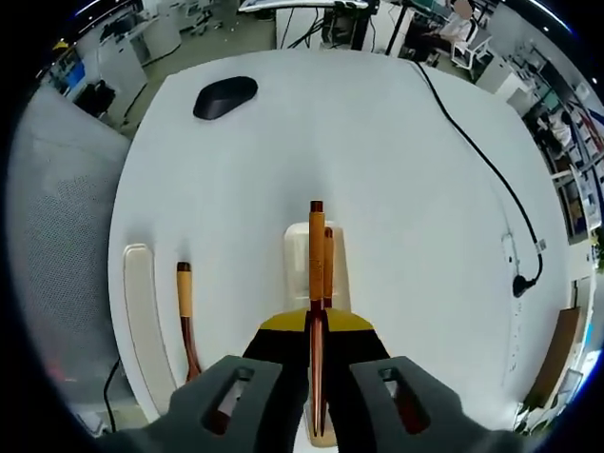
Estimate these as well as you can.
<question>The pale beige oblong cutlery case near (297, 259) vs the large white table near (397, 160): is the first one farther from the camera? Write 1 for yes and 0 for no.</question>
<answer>0</answer>
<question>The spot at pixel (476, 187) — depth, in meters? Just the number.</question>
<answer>0.218</answer>
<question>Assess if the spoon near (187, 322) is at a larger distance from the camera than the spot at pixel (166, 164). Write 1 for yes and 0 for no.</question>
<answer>0</answer>
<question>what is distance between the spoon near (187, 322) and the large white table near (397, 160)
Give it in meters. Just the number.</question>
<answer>0.303</answer>
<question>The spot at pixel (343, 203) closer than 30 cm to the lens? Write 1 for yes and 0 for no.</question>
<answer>1</answer>
